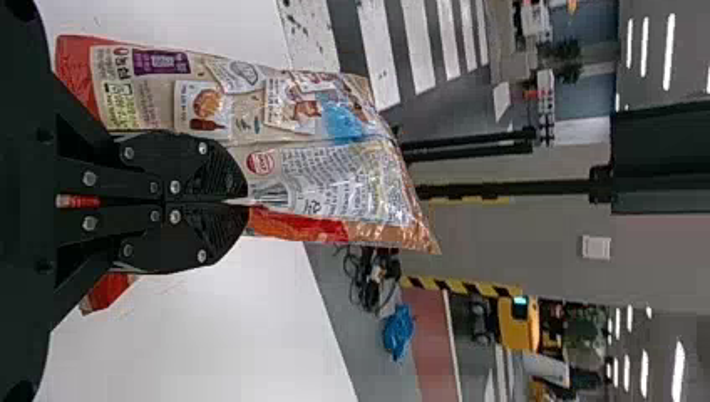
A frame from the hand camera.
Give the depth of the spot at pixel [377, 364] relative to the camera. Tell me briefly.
Approximately 2.29m.
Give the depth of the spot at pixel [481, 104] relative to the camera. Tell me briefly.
Approximately 5.08m.
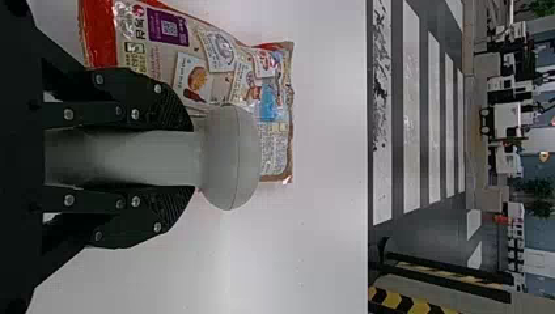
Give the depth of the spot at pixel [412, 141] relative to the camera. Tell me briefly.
Approximately 3.14m.
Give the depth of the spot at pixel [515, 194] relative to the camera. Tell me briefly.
Approximately 10.68m.
